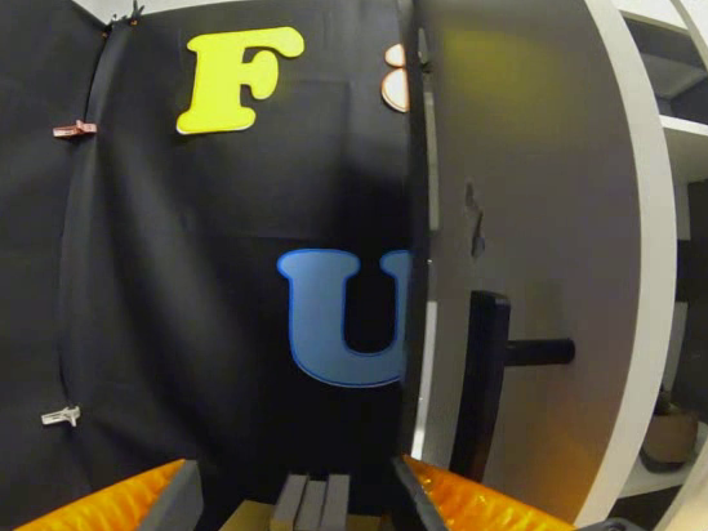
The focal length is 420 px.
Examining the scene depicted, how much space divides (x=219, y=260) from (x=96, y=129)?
0.485m

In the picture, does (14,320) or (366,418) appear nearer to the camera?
(14,320)

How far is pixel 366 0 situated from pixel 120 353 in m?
1.180

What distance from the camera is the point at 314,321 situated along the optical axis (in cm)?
88.3

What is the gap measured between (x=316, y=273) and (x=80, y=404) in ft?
2.132

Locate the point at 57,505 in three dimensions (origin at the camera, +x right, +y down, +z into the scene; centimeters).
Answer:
(-64.5, 62.7, 59.4)

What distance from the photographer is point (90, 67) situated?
780 mm

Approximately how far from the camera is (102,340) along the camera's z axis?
2.599 ft

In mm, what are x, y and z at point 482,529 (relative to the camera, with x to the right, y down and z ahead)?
(39, 81, 87)

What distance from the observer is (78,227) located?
768 millimetres

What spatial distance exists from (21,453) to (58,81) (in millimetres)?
943

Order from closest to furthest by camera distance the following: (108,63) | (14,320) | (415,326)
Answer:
(415,326)
(14,320)
(108,63)

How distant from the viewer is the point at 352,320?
888mm

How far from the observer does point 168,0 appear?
0.868m

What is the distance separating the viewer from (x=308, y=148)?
87.3 centimetres

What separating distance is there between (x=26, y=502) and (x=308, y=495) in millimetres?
617

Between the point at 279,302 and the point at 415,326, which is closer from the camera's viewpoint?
the point at 415,326

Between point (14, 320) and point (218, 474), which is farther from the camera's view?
point (218, 474)

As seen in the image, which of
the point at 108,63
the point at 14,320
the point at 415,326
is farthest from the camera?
the point at 108,63

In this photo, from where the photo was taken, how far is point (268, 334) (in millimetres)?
876

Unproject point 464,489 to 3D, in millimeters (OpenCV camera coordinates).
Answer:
(39, 82, 113)

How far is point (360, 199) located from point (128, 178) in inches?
20.92

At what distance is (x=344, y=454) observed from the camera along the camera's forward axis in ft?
2.929
